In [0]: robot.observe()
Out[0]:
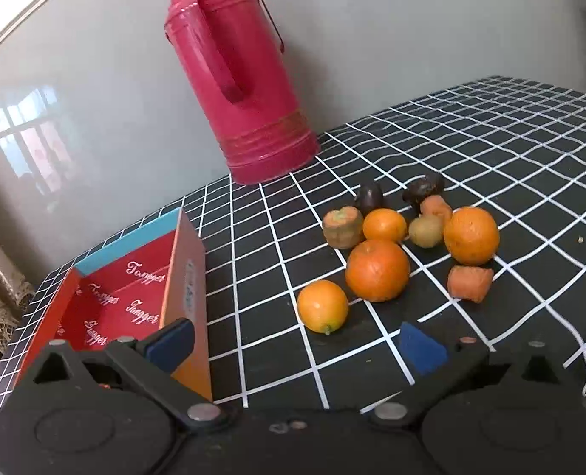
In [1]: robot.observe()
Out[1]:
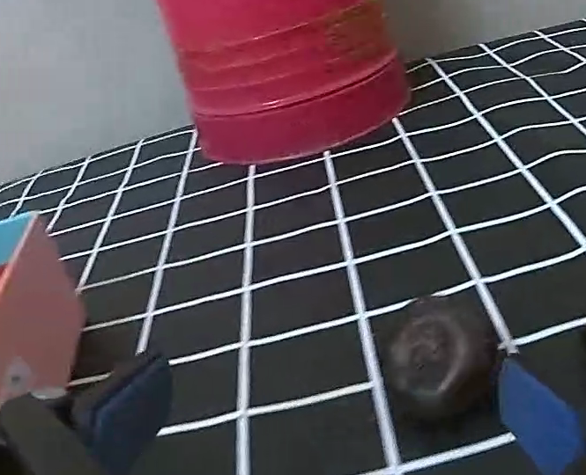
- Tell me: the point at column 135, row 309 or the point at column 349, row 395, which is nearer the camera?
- Closer: the point at column 349, row 395
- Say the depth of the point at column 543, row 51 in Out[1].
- Looks like 43.3 cm.
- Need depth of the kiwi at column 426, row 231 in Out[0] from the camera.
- The depth is 20.3 cm.
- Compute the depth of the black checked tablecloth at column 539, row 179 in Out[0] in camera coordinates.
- It's roughly 22.4 cm from the lens.
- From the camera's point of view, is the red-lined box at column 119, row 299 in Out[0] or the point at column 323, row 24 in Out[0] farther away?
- That's the point at column 323, row 24 in Out[0].
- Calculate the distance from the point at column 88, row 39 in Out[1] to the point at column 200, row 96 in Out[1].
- approx 15.4 cm
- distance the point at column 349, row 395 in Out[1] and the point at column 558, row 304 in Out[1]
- ~7.9 cm
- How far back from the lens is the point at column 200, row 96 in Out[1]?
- Estimated at 40.1 cm.
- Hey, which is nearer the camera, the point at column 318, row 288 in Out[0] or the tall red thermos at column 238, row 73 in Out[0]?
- The point at column 318, row 288 in Out[0].
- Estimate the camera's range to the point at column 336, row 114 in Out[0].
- Roughly 55.8 cm from the viewpoint.
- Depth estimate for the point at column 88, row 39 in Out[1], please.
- 48.9 cm from the camera.
